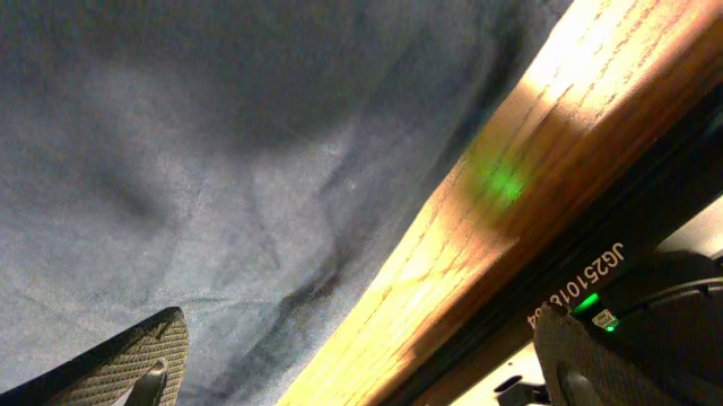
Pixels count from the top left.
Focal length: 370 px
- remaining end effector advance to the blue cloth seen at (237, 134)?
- 3.6cm
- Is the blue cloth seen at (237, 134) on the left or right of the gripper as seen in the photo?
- left
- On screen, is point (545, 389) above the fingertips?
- no
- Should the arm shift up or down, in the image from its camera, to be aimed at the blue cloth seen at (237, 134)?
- up
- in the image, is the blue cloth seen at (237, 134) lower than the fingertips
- no
